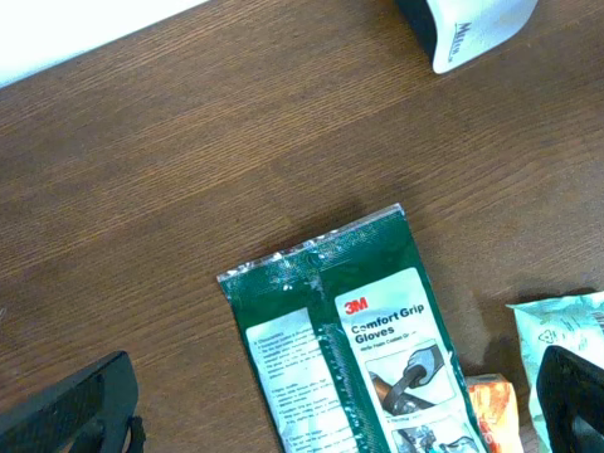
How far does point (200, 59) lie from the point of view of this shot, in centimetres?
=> about 34.0 centimetres
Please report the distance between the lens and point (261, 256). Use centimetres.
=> about 31.3 centimetres
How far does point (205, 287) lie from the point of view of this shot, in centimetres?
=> about 31.3 centimetres
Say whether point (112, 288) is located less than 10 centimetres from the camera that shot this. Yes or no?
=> no
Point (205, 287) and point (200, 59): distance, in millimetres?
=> about 184 millimetres
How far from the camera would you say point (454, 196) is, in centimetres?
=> about 30.5 centimetres
